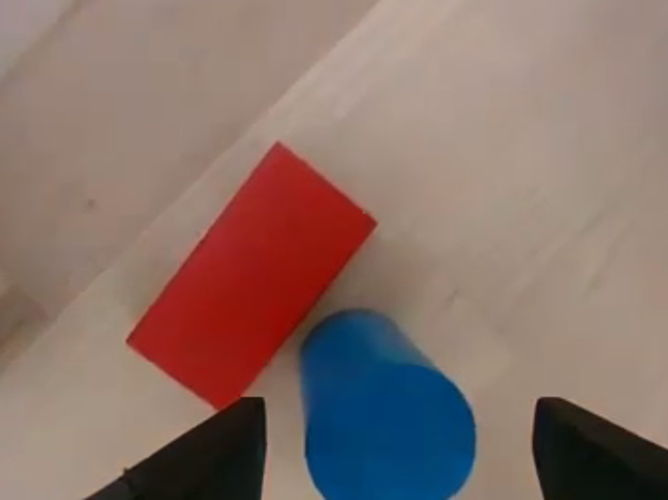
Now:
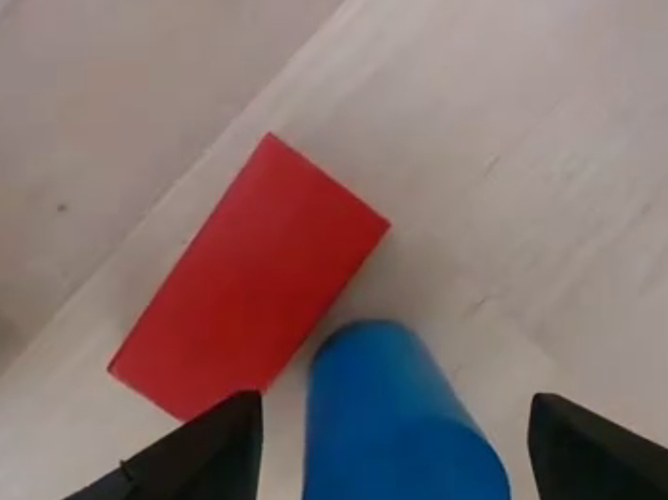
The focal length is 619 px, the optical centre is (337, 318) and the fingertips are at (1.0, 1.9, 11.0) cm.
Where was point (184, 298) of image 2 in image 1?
[196, 283]
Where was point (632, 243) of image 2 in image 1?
[581, 250]
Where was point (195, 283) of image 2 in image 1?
[207, 270]
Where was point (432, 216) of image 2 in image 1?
[413, 219]
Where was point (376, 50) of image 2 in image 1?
[374, 75]
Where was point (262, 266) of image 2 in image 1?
[266, 257]
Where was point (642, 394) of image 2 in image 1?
[591, 380]
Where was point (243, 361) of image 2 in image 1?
[244, 343]
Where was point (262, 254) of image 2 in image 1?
[266, 247]
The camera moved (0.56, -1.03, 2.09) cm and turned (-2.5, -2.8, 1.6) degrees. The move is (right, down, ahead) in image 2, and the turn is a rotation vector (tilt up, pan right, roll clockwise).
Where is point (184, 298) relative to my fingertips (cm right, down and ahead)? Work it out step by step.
Match in image 1: (196, 283)
Lens distortion: small
With the camera's turn undone = (196, 283) rotated by (2.5, 2.8, -1.6) degrees = (226, 260)
Parallax in x = 226 - 184 = 42 px
Pixels from centre = 226 - 337 = -111 px
Depth = (focal length * move right - pixels from centre * move ahead) / parallax = (619 * 0.56 - (-111) * 2.09) / 42 = (346.64 - (-231.99)) / 42 = 578.63 / 42 = 13.8 cm
Right of the camera = (x - centre x) * depth / focal length = (184 - 337) * 13.8 / 619 = -3.4 cm
Down from the camera = (y - centre y) * depth / focal length = (298 - 318) * 13.8 / 619 = -0.4 cm
From the fingertips = (right, down, depth) - fingertips = (-3.4, -0.4, 13.8) - (1.0, 1.9, 11.0) = (-4.4, -2.3, 2.8) cm
Would the fingertips close on that exact spot? no
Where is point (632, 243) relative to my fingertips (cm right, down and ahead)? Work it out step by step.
Match in image 1: (581, 250)
Lens distortion: small
With the camera's turn undone = (581, 250) rotated by (2.5, 2.8, -1.6) degrees = (616, 213)
Parallax in y = 213 - 243 = -30 px
Pixels from centre = 213 - 318 = -105 px
Depth = (focal length * move down - pixels from centre * move ahead) / parallax = (619 * (-1.03) - (-105) * 2.09) / (-30) = (-637.57 - (-219.45)) / (-30) = -418.12 / (-30) = 13.9 cm
Right of the camera = (x - centre x) * depth / focal length = (632 - 337) * 13.9 / 619 = 6.6 cm
Down from the camera = (y - centre y) * depth / focal length = (243 - 318) * 13.9 / 619 = -1.7 cm
From the fingertips = (right, down, depth) - fingertips = (6.6, -1.7, 13.9) - (1.0, 1.9, 11.0) = (5.6, -3.6, 2.9) cm
Would the fingertips close on that exact spot? no
